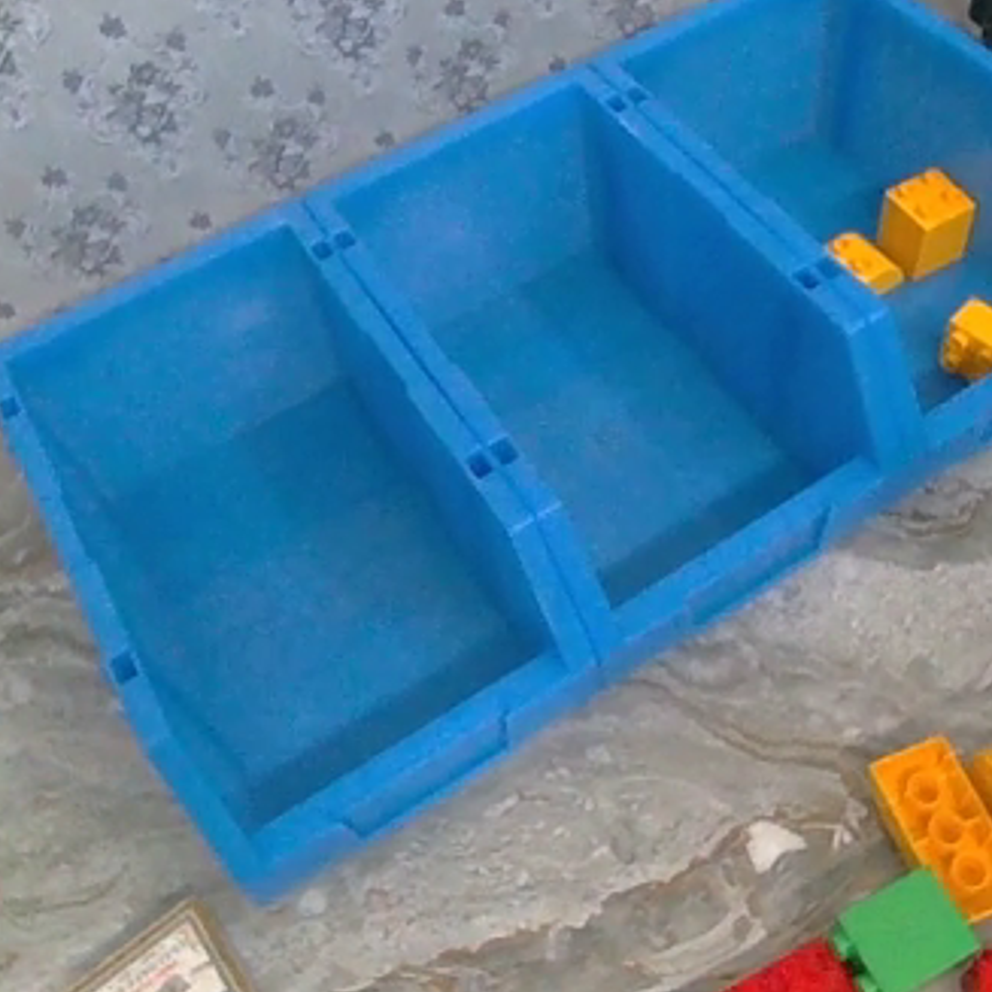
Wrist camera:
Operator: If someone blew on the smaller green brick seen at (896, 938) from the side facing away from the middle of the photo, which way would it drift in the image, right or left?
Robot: left
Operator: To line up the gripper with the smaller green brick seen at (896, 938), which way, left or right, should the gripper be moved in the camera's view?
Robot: right
